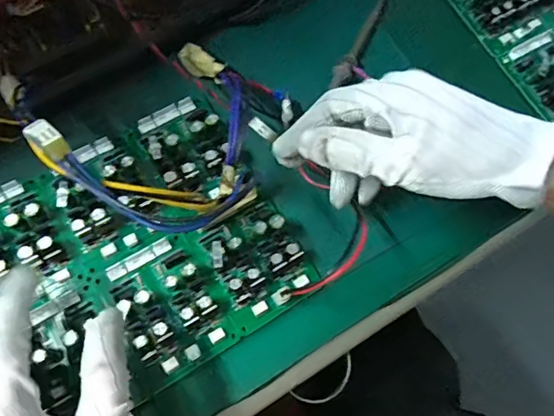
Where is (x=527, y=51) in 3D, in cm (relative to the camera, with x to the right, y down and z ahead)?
(22.4, -14.1, 43.9)

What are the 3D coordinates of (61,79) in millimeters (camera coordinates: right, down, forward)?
(-158, -94, 334)

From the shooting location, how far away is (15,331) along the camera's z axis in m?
0.23

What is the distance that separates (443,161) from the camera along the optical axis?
25.3 centimetres

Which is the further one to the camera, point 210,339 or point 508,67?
point 508,67

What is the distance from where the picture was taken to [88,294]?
316mm

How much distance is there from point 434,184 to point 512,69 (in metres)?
0.24

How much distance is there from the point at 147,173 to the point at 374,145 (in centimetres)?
17.4

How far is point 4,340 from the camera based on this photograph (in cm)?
22.0

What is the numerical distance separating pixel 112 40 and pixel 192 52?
6.0cm

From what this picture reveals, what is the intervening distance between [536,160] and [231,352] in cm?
21.5

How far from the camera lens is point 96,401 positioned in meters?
0.23

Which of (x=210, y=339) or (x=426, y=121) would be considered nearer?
(x=426, y=121)

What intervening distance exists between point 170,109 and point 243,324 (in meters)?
0.17

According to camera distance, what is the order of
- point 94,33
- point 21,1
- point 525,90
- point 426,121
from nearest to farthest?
point 426,121, point 21,1, point 94,33, point 525,90

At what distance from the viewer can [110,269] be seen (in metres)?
0.32

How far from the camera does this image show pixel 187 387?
309 mm

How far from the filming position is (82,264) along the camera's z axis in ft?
1.06

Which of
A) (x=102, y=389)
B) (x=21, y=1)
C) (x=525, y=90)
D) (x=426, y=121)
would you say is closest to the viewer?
(x=102, y=389)

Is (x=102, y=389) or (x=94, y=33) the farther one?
(x=94, y=33)

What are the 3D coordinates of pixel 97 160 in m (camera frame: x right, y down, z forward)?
(-0.132, -0.035, 0.338)

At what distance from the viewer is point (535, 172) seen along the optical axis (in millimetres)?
245

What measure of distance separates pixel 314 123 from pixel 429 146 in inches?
2.76
